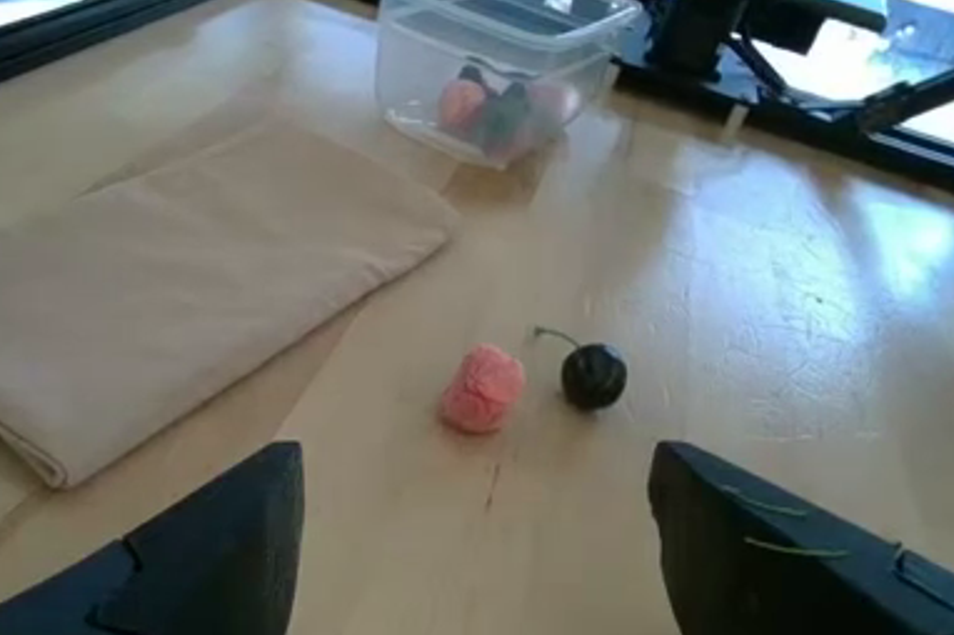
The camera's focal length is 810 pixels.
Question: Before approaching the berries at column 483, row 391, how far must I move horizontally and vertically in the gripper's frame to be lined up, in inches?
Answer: 0.9 inches to the right, 2.4 inches down.

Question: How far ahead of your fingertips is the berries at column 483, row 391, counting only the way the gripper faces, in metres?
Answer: 0.168 metres.

